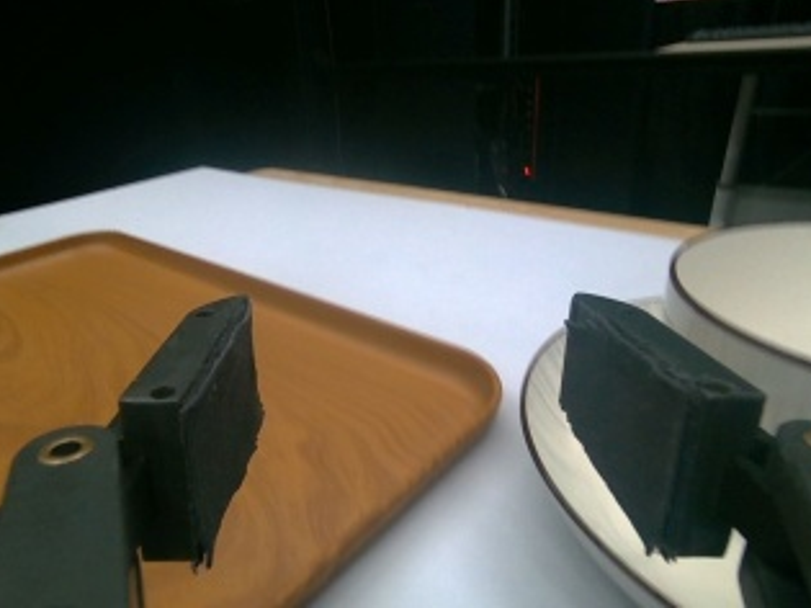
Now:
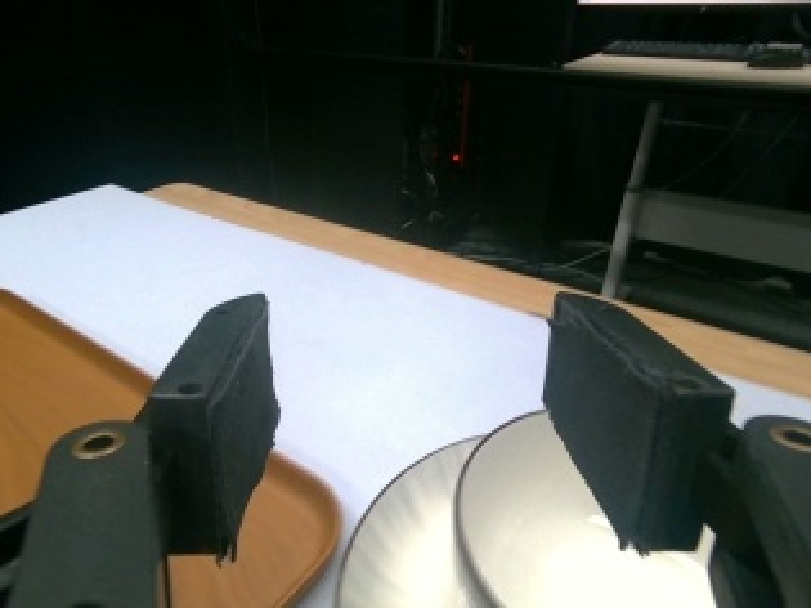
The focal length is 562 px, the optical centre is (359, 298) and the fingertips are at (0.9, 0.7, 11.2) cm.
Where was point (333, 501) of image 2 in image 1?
[486, 365]
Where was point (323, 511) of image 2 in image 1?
[472, 379]
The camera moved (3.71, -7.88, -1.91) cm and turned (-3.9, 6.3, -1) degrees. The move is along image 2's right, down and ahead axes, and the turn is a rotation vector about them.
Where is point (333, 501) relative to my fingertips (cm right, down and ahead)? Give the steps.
Same point in image 1: (486, 365)
Lens distortion: small
Corrected for the turn = (486, 365) rotated by (3.9, -6.3, 1) degrees = (421, 327)
Shift in y = 327 − 501 = -174 px
Pixels from centre = 327 − 298 = 29 px
Depth = (focal length × move down − pixels from centre × move ahead) ÷ shift = (562 × (-7.88) − 29 × (-1.91)) ÷ (-174) = (-4428.56 − (-55.39)) ÷ (-174) = -4373.17 ÷ (-174) = 25.1 cm
Right of the camera = (x − centre x) × depth ÷ focal length = (333 − 359) × 25.1 ÷ 562 = -1.2 cm
Down from the camera = (y − centre y) × depth ÷ focal length = (501 − 298) × 25.1 ÷ 562 = 9.1 cm
From the fingertips = (right, down, depth) − fingertips = (-1.2, 9.1, 25.1) − (0.9, 0.7, 11.2) = (-2.1, 8.4, 13.9) cm
Between the fingers? no
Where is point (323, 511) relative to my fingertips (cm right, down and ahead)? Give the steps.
Same point in image 1: (472, 379)
Lens distortion: small
Corrected for the turn = (472, 379) rotated by (3.9, -6.3, 1) degrees = (407, 341)
Shift in y = 341 − 511 = -170 px
Pixels from centre = 341 − 298 = 43 px
Depth = (focal length × move down − pixels from centre × move ahead) ÷ shift = (562 × (-7.88) − 43 × (-1.91)) ÷ (-170) = (-4428.56 − (-82.13)) ÷ (-170) = -4346.43 ÷ (-170) = 25.6 cm
Right of the camera = (x − centre x) × depth ÷ focal length = (323 − 359) × 25.6 ÷ 562 = -1.6 cm
Down from the camera = (y − centre y) × depth ÷ focal length = (511 − 298) × 25.6 ÷ 562 = 9.7 cm
From the fingertips = (right, down, depth) − fingertips = (-1.6, 9.7, 25.6) − (0.9, 0.7, 11.2) = (-2.5, 9.0, 14.4) cm
Between the fingers? no
